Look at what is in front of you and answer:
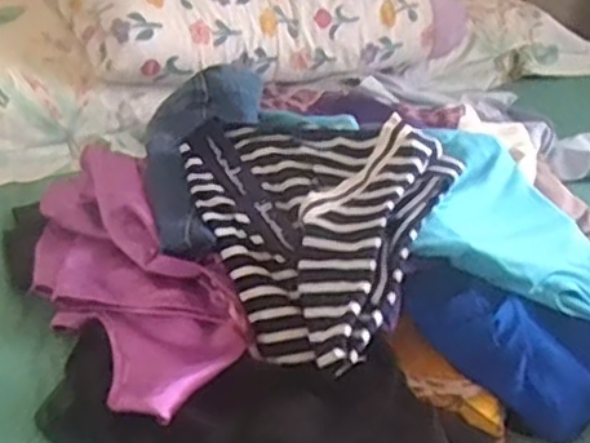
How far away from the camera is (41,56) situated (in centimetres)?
110.4

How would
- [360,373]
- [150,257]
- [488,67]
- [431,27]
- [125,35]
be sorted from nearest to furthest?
[360,373] < [150,257] < [125,35] < [431,27] < [488,67]

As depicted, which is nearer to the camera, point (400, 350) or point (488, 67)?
point (400, 350)

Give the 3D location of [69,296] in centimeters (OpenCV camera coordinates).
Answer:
(-20.2, 6.7, 75.1)

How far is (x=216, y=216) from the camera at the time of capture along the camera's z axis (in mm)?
771

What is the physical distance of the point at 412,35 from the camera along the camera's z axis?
48.53 inches

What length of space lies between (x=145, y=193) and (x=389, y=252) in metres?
0.261

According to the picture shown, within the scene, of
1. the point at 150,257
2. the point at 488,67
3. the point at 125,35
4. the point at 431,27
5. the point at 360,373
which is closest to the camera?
the point at 360,373

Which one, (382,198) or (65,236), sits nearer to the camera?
(382,198)

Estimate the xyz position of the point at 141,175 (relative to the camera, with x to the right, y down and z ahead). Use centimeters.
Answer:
(-15.7, -4.7, 85.7)

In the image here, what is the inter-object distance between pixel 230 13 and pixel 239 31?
0.027 m

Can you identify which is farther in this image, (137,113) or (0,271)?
(137,113)

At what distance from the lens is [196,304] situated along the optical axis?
74.6cm

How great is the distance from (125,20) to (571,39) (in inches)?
31.94

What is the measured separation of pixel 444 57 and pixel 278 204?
26.12 inches

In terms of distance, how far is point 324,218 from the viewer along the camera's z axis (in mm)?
730

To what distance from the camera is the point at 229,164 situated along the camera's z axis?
2.680 ft

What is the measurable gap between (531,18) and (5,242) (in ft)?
3.232

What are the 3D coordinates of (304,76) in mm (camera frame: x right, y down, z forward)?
(12, -201, 1175)

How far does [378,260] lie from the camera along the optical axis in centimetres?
69.1

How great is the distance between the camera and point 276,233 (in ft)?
2.494

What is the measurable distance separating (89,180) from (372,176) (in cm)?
28.5

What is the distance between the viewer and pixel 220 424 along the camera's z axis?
64.0 cm
